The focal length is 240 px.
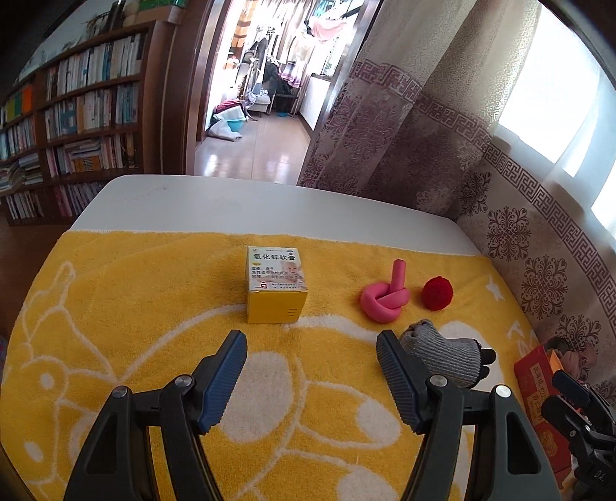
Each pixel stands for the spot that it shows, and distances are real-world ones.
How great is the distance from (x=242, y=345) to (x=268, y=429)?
7.7 cm

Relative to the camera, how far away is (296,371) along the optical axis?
173mm

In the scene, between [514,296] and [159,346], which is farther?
[514,296]

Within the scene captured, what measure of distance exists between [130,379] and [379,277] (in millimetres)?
277

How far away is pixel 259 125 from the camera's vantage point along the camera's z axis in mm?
2781

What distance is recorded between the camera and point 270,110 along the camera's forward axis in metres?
3.204

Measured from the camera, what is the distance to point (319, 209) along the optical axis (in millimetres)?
361

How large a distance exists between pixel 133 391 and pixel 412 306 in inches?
11.33

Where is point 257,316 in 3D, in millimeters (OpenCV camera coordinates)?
(-44, 36, 185)

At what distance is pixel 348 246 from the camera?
308 millimetres

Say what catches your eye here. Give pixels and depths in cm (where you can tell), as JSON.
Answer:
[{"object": "bookshelf", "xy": [77, 123]}, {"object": "knotted pink tube", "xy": [385, 299], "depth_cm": 23.5}, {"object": "red pompom", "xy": [437, 294], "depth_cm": 25.2}, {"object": "yellow medicine box", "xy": [276, 286], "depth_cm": 17.2}, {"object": "grey-and-black rolled glove", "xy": [447, 357], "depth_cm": 16.9}]

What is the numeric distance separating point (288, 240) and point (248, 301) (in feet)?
0.416

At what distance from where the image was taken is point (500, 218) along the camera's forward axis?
1.306 ft

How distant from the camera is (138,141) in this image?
74.8 cm

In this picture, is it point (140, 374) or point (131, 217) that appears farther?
point (131, 217)

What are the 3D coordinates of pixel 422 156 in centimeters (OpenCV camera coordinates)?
(25.4, -26.5, 45.9)

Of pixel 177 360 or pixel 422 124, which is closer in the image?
pixel 177 360

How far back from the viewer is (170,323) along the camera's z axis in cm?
16.7
